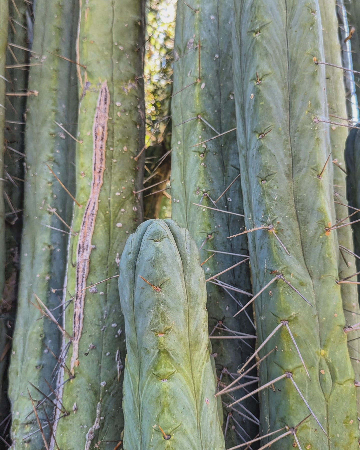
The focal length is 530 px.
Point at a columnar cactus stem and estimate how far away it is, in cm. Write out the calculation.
Location: (100, 220)
Endpoints: (87, 447), (119, 0)
Size in pixels = sqrt((119 - 87)^2 + (447 - 0)^2) = 448 px
Real size ≈ 50.1 cm
Distance = focal length * real size / size in pixels = 530 * 50.1 / 448 = 59.3 cm
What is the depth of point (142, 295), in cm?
44.3
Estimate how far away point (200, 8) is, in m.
0.588
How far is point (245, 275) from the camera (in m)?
0.566
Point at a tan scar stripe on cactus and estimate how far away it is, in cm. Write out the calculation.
Location: (90, 216)
Endpoints: (72, 371), (106, 83)
Size in pixels = sqrt((106 - 72)^2 + (371 - 83)^2) = 290 px
Real size ≈ 31.9 cm
Distance = focal length * real size / size in pixels = 530 * 31.9 / 290 = 58.3 cm
